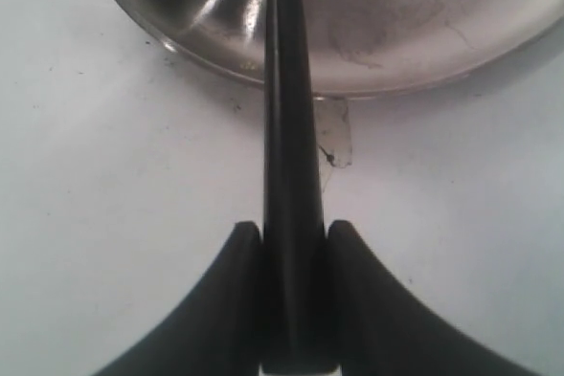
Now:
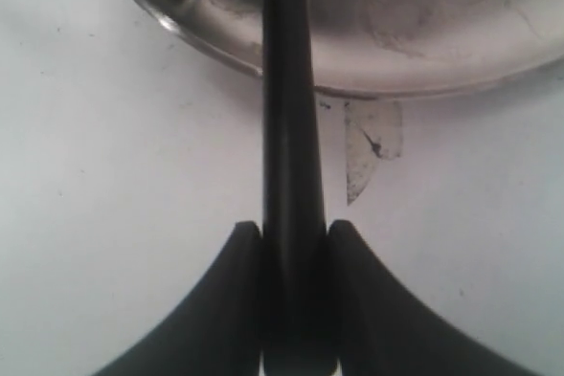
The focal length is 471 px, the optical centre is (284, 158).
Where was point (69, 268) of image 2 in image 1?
[54, 281]
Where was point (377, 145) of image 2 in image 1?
[331, 156]
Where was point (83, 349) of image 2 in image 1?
[67, 359]
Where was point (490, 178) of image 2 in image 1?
[427, 179]
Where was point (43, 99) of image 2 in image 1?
[34, 129]
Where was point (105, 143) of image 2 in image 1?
[91, 165]
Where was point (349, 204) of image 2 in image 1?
hidden
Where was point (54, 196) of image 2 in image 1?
[41, 215]
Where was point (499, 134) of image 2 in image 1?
[431, 142]
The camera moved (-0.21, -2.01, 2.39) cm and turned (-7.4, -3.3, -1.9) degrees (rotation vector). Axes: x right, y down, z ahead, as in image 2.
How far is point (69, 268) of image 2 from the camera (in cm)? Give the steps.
In image 1: (54, 281)
Lens distortion: small
Without the rotation = (54, 281) rotated by (7.4, 3.3, 1.9) degrees = (89, 209)
Disparity in y = 209 - 268 = -59 px
Pixels from centre = 209 - 158 = 51 px
Depth = (focal length * move down - pixels from centre * move ahead) / disparity = (471 * (-2.01) - 51 * 2.39) / (-59) = (-946.71 - 121.89) / (-59) = -1068.6 / (-59) = 18.1 cm
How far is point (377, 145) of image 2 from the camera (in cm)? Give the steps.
In image 1: (331, 156)
Lens distortion: small
Without the rotation = (331, 156) rotated by (7.4, 3.3, 1.9) degrees = (360, 97)
Disparity in y = 97 - 145 = -48 px
Pixels from centre = 97 - 158 = -61 px
Depth = (focal length * move down - pixels from centre * move ahead) / disparity = (471 * (-2.01) - (-61) * 2.39) / (-48) = (-946.71 - (-145.79)) / (-48) = -800.92 / (-48) = 16.7 cm
